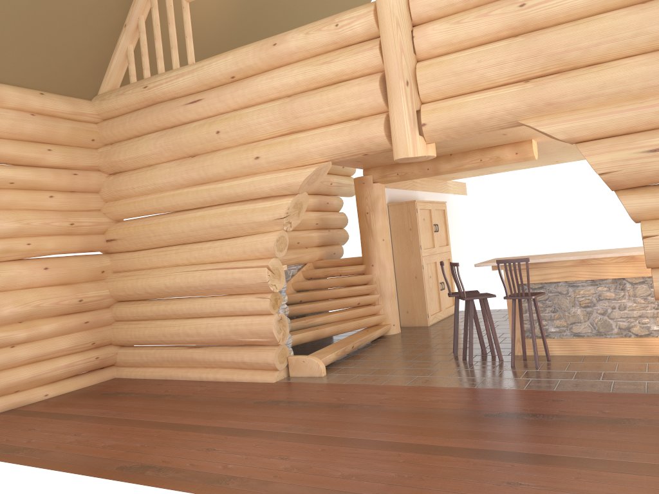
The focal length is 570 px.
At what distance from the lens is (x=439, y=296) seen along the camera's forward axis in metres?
11.5

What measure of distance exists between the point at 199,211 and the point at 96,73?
289cm

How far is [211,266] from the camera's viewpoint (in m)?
7.99

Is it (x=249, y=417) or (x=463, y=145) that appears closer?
(x=249, y=417)

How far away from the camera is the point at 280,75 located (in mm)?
7297

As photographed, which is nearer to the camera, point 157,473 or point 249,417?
point 157,473

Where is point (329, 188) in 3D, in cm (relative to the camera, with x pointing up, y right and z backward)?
(119, -1, -1152)

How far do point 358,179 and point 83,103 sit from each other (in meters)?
4.72

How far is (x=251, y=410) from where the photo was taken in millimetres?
6278

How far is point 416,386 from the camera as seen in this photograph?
654 cm

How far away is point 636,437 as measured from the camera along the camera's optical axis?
437 centimetres

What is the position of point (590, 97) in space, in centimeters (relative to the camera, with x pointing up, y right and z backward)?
(144, 252, -551)

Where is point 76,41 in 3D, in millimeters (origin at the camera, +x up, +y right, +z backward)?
(2987, -3670, -8292)

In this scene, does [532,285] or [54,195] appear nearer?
[532,285]

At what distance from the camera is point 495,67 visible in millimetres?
5920

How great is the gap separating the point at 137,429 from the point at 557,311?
17.3ft

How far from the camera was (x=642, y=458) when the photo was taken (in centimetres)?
397

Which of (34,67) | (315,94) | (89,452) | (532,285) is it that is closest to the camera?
(89,452)

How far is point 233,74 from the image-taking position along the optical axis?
7.72m

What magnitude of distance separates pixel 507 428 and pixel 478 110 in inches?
126

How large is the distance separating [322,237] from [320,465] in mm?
6941

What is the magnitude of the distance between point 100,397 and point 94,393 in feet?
0.99

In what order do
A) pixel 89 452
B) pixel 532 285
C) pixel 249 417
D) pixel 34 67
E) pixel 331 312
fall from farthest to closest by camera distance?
pixel 331 312
pixel 34 67
pixel 532 285
pixel 249 417
pixel 89 452
